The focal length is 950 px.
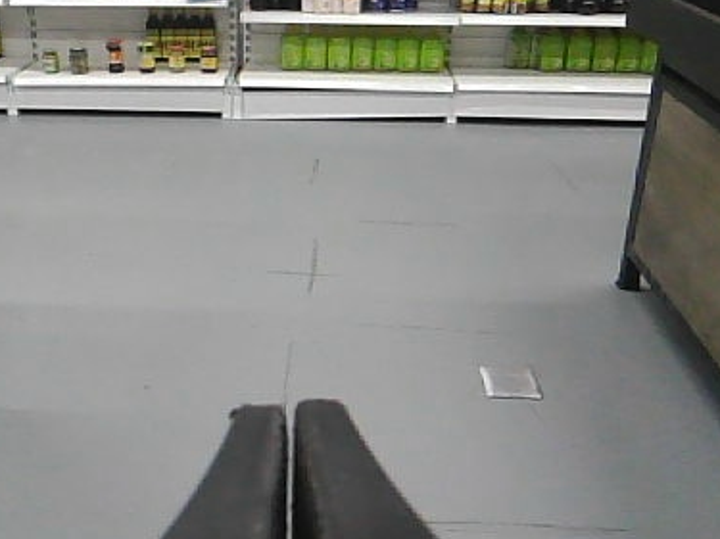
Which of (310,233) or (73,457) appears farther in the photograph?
(310,233)

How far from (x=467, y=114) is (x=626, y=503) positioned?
2.516m

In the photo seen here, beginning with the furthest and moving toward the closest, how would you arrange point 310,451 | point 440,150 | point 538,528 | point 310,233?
1. point 440,150
2. point 310,233
3. point 538,528
4. point 310,451

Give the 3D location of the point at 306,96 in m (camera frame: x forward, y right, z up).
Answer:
(3.954, -0.228, 0.724)

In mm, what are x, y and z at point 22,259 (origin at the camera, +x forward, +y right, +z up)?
(2546, -926, 25)

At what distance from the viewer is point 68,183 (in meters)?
3.164

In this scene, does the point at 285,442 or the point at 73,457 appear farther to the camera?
the point at 73,457

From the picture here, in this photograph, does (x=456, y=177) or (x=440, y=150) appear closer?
(x=456, y=177)

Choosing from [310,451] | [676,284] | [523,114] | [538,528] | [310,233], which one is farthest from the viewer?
[523,114]

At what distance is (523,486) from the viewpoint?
174.0cm

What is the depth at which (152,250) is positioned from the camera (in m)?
2.652

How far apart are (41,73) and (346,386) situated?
262.9 centimetres

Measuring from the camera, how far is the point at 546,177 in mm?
3367

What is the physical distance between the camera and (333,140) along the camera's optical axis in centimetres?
370.8

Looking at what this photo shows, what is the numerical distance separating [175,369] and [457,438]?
622 mm

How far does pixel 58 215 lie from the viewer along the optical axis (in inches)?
113.29

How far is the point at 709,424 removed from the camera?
195.4cm

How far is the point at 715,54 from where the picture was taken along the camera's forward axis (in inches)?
68.96

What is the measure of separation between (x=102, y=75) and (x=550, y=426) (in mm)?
2770

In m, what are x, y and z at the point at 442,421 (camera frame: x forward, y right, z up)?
(1.914, 0.159, -0.299)

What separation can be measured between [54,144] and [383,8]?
1.465 m

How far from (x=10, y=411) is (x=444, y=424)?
86.1cm

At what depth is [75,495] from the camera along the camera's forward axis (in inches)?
64.50
